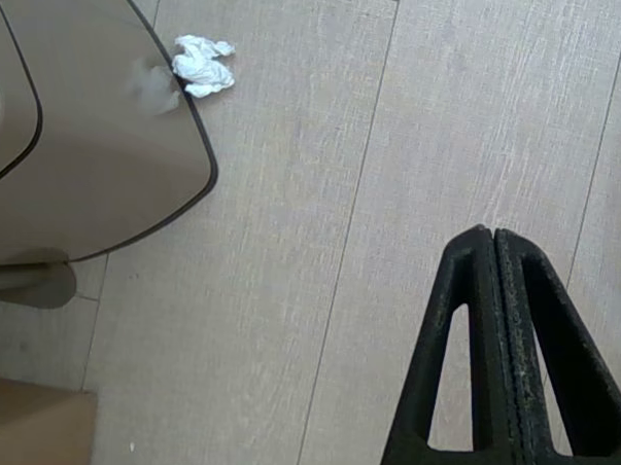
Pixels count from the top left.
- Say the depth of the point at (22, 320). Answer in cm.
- The point at (22, 320) has a depth from the camera of 73.1 cm.
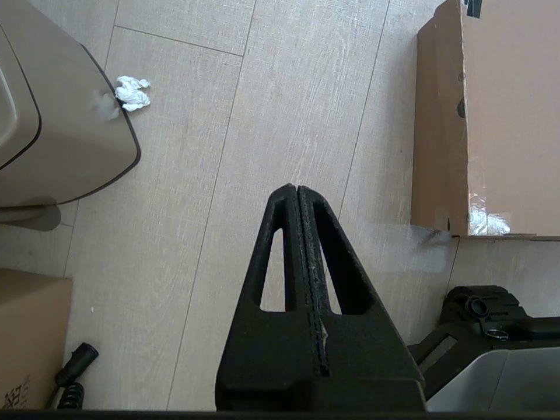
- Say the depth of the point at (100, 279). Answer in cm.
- The point at (100, 279) has a depth from the camera of 65.4 cm.
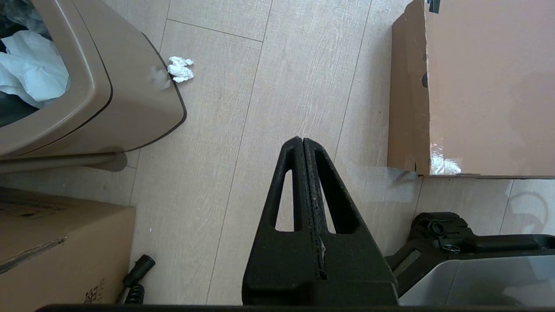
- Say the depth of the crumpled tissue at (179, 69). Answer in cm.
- The crumpled tissue at (179, 69) has a depth from the camera of 62.8 cm.
